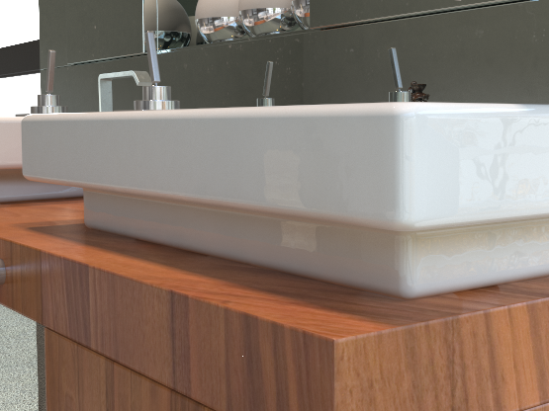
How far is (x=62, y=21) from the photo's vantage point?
2.12m

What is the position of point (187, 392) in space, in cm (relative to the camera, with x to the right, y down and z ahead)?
(-7, 15, 71)

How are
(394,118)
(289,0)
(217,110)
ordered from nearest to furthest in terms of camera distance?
(394,118) → (217,110) → (289,0)

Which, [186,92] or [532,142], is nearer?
[532,142]

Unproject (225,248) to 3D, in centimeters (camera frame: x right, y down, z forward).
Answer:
(-5, 4, 86)

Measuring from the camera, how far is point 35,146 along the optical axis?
1.14m

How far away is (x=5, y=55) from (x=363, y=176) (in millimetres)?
2336

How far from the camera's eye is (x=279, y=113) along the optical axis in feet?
2.26

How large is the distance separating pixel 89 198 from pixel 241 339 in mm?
545

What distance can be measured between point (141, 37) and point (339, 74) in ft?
2.00

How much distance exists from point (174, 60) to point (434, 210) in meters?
1.15

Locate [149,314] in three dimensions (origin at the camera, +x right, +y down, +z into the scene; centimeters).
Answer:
(-11, 9, 76)

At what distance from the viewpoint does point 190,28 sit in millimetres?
1790

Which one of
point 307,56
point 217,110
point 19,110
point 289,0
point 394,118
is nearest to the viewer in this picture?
point 394,118

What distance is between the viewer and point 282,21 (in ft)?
4.88

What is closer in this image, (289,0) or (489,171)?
(489,171)

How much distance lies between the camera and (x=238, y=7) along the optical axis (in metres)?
1.53

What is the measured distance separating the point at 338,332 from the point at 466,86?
1.90 feet

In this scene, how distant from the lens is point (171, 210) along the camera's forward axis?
37.4 inches

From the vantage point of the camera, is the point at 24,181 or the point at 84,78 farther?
the point at 84,78

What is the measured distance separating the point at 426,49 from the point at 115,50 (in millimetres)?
908

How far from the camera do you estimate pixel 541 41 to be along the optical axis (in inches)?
37.9

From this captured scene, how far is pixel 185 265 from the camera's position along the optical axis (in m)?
0.85
